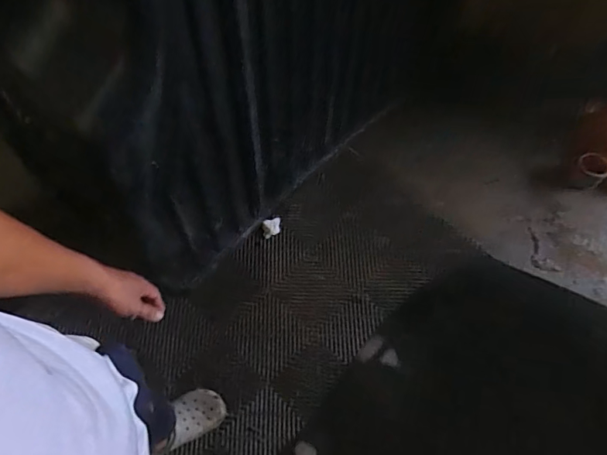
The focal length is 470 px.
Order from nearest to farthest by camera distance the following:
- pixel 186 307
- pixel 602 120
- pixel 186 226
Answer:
pixel 186 226 → pixel 186 307 → pixel 602 120

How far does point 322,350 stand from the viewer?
140.8 centimetres

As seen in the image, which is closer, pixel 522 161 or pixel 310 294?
pixel 310 294

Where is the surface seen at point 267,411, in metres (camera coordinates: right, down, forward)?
(-0.104, 0.520, 1.339)

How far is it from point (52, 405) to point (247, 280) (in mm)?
1140

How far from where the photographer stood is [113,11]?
2.628 feet

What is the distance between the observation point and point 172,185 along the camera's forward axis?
1136 millimetres

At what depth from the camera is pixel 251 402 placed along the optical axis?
135.0 centimetres

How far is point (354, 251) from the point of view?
1562 millimetres

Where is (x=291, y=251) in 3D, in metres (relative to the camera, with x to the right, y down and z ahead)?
(-0.042, 0.078, 1.559)

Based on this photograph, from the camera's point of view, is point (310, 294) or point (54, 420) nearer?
point (54, 420)

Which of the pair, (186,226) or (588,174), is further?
(588,174)

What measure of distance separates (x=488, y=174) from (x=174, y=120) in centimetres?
124.9

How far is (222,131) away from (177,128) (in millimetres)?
170

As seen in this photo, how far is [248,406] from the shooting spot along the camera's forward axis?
1343mm

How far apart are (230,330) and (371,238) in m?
0.55

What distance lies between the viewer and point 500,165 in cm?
182.1

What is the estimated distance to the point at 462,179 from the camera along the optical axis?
5.933 feet

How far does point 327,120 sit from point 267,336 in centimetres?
67.3

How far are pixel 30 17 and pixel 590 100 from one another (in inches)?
73.18

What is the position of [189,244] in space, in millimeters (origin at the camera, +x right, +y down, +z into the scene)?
(-319, 49, 1302)

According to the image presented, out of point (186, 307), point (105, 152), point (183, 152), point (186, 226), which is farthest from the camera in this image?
point (186, 307)

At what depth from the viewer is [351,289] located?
1466mm
